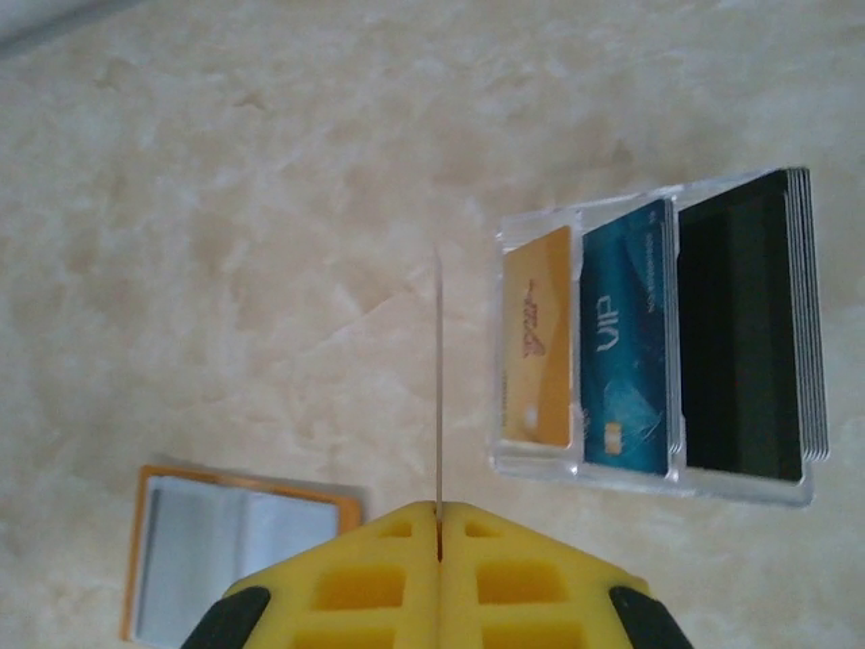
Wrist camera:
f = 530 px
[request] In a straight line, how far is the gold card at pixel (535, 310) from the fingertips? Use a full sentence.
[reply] The gold card at pixel (535, 310) lies roughly 14.2 cm from the fingertips.
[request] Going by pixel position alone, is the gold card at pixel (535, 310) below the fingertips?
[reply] No.
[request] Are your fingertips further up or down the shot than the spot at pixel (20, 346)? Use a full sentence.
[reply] In the shot, the fingertips appear further down.
